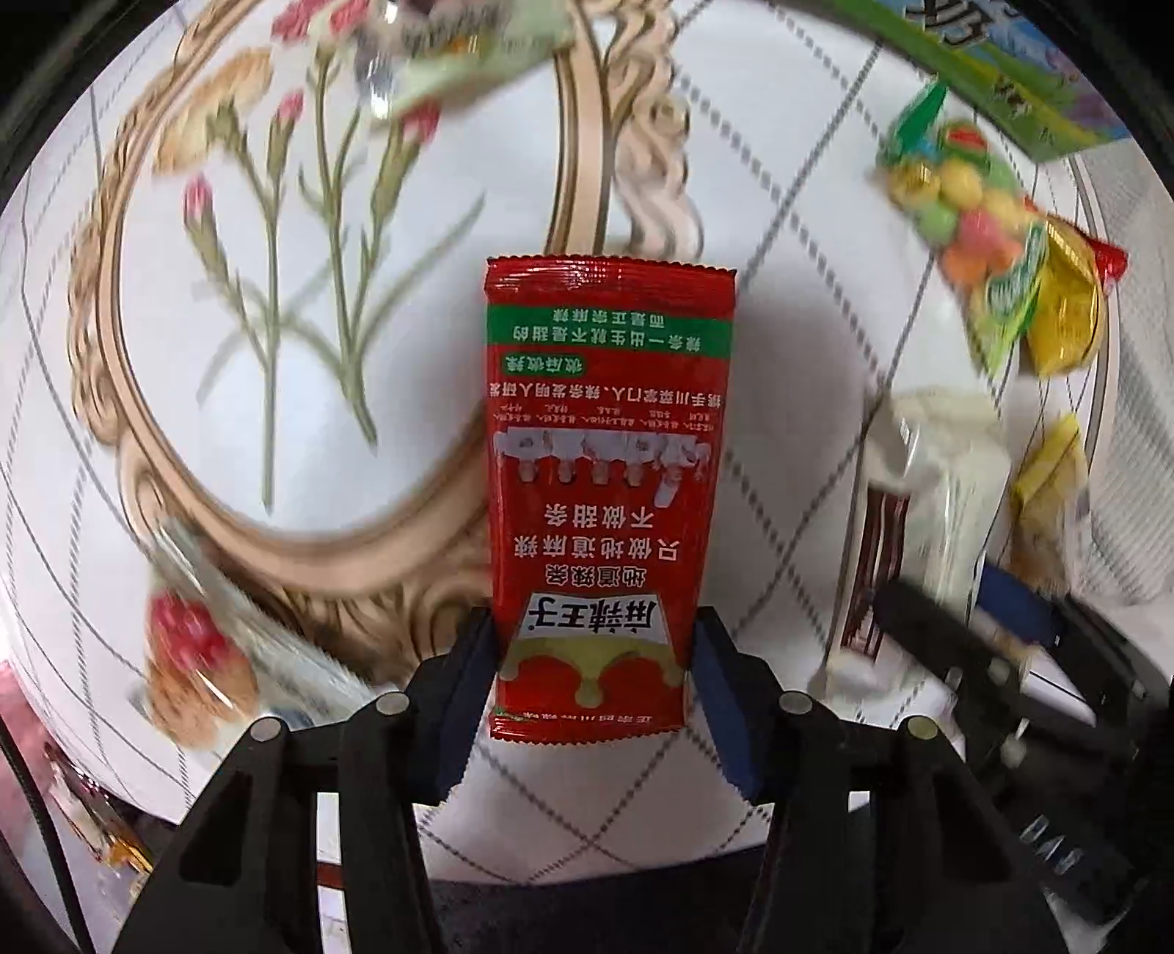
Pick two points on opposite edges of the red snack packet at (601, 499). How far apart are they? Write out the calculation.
Physical size ≈ 4.8 cm
Endpoints: (490, 499), (713, 499)
Apparent size = 713 - 490 = 223 px
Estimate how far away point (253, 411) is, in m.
0.084
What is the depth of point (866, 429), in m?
0.106
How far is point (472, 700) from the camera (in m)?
0.086
